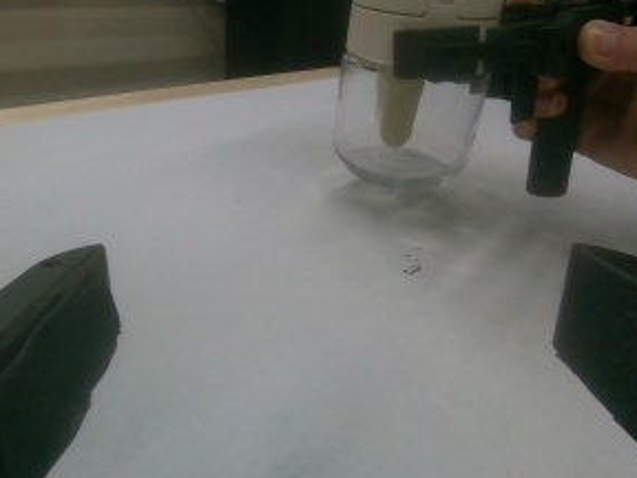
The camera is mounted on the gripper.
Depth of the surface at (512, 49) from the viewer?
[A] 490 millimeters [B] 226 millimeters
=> [B]
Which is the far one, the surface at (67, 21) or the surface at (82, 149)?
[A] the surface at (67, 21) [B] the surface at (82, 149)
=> [A]
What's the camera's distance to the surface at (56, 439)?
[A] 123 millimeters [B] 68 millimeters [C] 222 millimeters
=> [B]
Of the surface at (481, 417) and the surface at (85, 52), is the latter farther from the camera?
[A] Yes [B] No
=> [A]
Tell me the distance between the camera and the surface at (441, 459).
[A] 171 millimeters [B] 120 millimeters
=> [A]
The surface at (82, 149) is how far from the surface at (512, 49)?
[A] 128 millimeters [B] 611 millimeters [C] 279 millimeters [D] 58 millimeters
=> [C]
